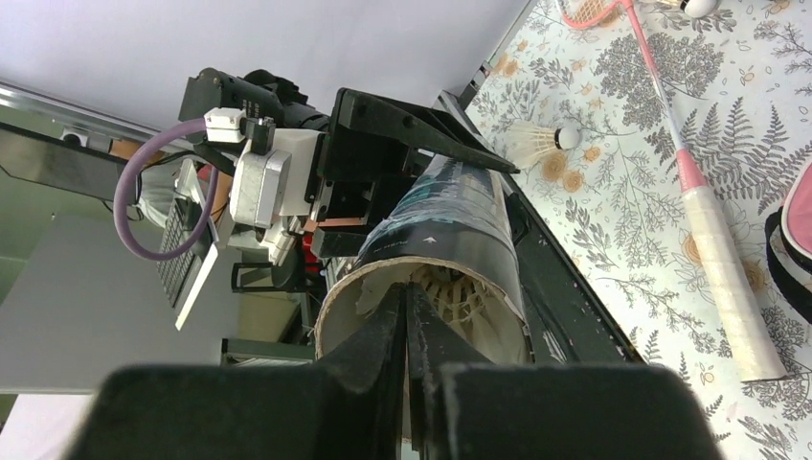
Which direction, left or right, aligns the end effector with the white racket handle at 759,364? right
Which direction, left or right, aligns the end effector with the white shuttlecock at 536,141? right
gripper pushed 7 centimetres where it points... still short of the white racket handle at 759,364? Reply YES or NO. NO
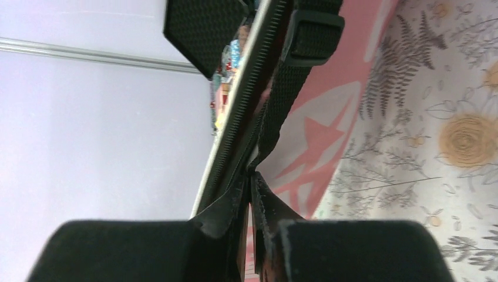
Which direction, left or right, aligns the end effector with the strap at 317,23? right
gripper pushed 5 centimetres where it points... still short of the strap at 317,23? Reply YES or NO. NO
